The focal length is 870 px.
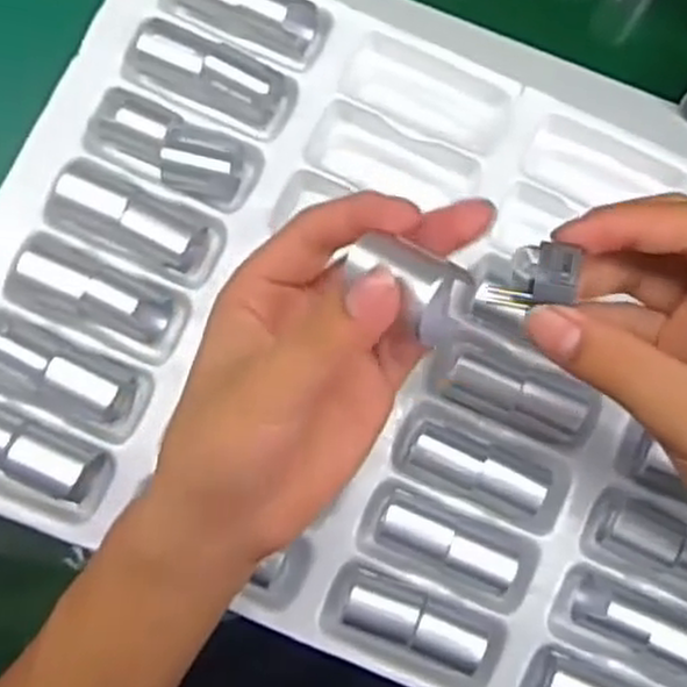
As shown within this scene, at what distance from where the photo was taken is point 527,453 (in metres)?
0.44

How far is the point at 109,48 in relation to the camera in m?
0.48

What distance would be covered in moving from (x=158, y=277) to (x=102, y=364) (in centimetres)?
5.2

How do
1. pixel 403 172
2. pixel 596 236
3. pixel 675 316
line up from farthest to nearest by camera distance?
1. pixel 403 172
2. pixel 675 316
3. pixel 596 236

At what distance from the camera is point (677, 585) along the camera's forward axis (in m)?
0.45

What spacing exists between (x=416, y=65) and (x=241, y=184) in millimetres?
118

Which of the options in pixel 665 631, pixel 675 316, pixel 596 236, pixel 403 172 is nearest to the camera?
pixel 596 236

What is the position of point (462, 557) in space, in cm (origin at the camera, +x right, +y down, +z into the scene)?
(5.9, 10.6, 42.7)

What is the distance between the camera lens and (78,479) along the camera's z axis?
436mm

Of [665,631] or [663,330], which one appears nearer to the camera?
[663,330]

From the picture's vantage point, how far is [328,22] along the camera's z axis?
19.01 inches

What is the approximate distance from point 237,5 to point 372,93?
0.08m

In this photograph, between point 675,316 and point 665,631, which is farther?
point 665,631

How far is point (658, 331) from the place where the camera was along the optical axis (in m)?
0.32

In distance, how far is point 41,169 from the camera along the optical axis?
470 millimetres

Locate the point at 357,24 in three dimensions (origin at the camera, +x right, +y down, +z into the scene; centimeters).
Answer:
(0.9, -17.4, 47.9)

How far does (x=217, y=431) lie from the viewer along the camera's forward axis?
30.6cm

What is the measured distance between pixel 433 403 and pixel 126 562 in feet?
0.58

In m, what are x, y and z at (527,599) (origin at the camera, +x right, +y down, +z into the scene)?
(0.095, 0.131, 0.437)

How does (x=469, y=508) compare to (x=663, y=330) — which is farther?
(x=469, y=508)

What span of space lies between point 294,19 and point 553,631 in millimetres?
358

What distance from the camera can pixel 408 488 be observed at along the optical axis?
0.44 metres

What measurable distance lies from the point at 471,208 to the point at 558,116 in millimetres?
203
